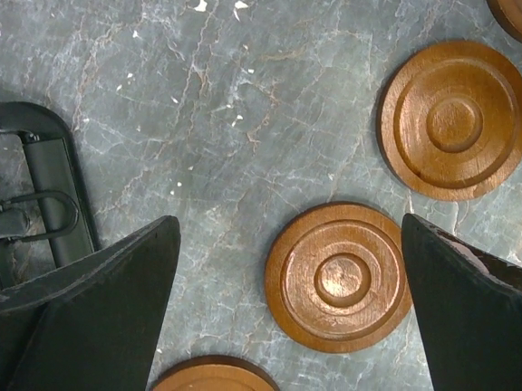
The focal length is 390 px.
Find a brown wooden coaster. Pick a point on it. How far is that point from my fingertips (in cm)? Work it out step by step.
Where the fingertips would meet: pixel (288, 224), depth: about 14.9 cm
Brown wooden coaster: pixel (456, 110), depth: about 27.0 cm
Forward = object depth - fingertip depth = 27.0 - 14.9 = 12.1 cm
Right of the fingertips: about 11.5 cm
Down from the fingertips: about -6.3 cm
Distance = sqrt(forward^2 + right^2 + down^2) = sqrt(12.1^2 + 11.5^2 + (-6.3)^2) = 17.8 cm
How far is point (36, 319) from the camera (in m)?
0.067
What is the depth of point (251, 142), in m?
0.266
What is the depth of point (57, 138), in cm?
23.7
